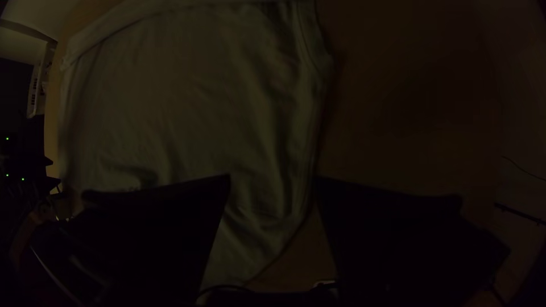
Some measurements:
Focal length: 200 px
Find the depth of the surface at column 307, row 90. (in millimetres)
roughly 184 mm

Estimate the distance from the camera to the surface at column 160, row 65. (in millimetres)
roughly 214 mm

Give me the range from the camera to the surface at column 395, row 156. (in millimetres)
roughly 171 mm

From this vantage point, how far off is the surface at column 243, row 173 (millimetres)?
roughly 194 mm

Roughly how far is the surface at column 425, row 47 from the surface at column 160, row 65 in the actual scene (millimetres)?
roughly 331 mm

